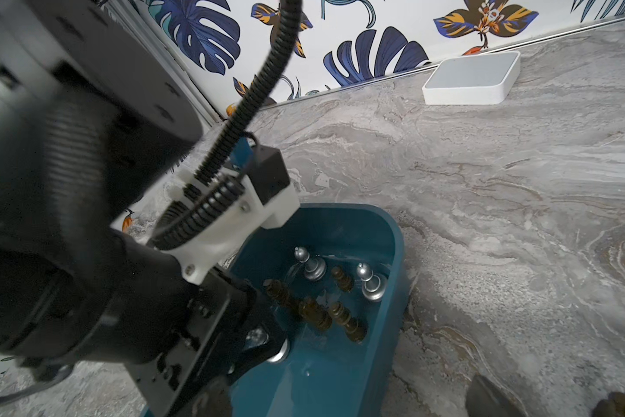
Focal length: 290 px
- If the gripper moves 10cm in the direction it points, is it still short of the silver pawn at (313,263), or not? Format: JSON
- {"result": true}
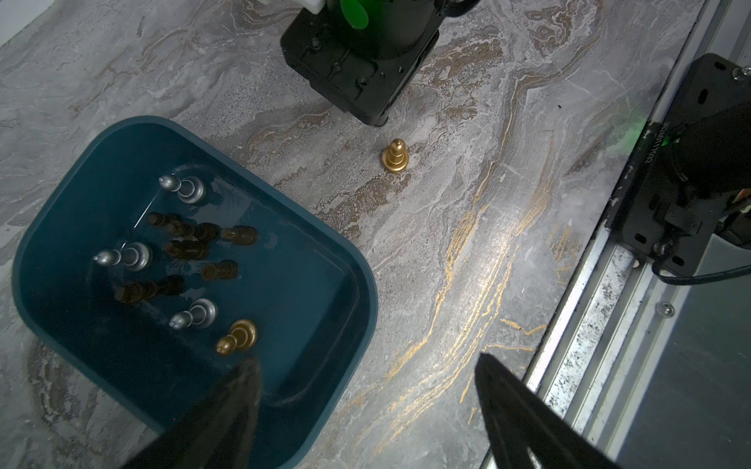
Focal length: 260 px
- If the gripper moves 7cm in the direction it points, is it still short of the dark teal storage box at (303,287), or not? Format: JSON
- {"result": true}
